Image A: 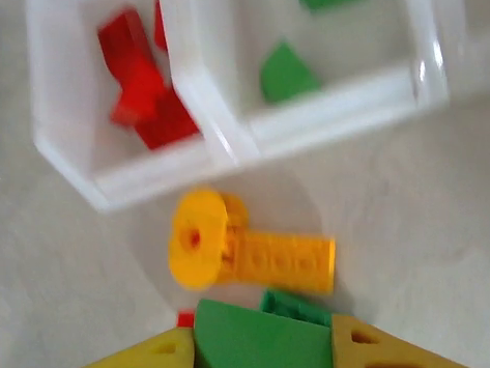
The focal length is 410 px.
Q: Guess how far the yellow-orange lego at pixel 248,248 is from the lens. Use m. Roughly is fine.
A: 0.26
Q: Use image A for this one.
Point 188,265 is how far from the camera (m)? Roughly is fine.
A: 0.26
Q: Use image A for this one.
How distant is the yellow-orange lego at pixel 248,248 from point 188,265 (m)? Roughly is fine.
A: 0.04
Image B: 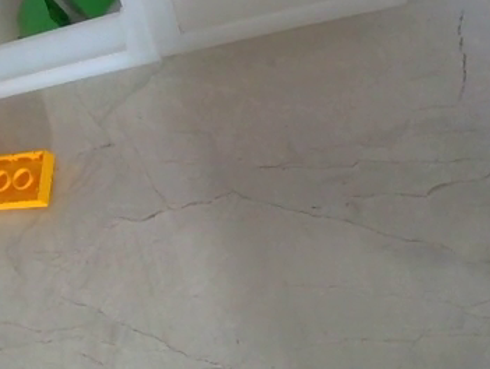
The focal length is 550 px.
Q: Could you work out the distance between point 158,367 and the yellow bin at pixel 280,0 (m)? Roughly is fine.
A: 0.18
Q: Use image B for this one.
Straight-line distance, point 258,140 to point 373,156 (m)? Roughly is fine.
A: 0.06
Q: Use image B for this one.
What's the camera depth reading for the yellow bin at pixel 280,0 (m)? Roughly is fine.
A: 0.26
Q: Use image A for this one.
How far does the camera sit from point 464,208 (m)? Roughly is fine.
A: 0.22
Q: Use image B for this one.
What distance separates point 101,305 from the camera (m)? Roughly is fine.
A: 0.28
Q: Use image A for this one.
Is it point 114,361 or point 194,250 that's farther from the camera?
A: point 194,250
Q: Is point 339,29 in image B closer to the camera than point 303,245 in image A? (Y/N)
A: N
